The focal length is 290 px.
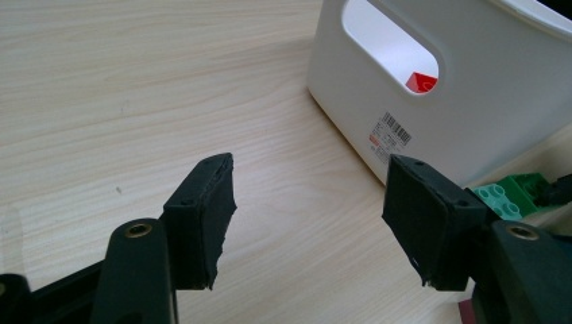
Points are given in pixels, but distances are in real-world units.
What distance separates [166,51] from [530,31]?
0.29 m

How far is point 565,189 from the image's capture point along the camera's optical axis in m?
0.22

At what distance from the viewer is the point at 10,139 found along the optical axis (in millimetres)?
209

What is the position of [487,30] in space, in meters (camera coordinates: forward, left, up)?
(0.129, -0.089, 0.058)

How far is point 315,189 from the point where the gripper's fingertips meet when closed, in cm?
11.5

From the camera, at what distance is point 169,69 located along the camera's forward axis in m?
0.28

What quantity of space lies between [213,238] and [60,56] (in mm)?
289

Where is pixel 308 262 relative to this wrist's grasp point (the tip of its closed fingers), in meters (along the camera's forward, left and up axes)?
(0.080, -0.005, -0.059)

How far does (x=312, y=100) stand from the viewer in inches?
11.27

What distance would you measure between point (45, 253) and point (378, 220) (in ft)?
0.71

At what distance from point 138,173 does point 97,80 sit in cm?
11.0

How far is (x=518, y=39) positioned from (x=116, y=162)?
244mm

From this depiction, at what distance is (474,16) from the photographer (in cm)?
13.1

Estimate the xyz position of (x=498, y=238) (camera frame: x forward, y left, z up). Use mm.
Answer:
(61, -45, -16)

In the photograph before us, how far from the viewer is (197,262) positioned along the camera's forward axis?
0.07 metres

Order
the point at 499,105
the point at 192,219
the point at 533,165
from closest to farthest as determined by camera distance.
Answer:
1. the point at 192,219
2. the point at 499,105
3. the point at 533,165

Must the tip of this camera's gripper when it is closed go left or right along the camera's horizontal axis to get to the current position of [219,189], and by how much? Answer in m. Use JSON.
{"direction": "left", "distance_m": 0.029}

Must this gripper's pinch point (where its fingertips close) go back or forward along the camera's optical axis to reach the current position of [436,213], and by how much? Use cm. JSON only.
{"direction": "back", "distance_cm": 4.0}

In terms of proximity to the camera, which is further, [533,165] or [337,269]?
[533,165]

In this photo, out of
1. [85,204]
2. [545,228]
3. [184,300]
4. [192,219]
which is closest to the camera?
[192,219]

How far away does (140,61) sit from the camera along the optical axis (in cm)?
27.9

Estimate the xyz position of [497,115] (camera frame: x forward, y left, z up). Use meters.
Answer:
(0.144, -0.105, 0.023)

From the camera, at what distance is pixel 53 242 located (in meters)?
0.17

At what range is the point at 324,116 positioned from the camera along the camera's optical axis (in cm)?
27.6

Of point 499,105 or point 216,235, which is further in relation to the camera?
point 499,105

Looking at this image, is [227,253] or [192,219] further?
[227,253]

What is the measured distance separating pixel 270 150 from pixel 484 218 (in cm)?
18.4
